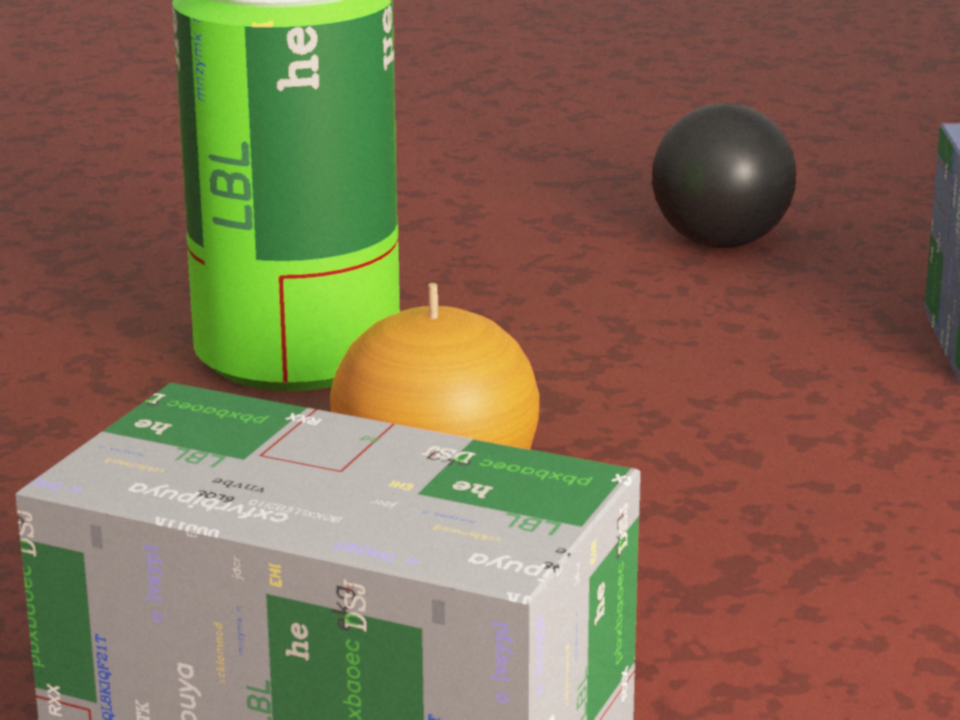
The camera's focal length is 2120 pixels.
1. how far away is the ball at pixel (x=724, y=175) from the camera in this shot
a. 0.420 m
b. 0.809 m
b.
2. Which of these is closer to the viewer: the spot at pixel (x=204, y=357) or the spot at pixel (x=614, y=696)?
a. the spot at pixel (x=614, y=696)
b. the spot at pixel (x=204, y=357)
a.
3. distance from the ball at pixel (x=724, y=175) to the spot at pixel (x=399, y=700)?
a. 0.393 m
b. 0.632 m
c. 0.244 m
a.
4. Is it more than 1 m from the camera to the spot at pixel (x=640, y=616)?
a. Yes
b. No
b.
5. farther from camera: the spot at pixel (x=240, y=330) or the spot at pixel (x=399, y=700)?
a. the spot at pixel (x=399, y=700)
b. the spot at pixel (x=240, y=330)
b.
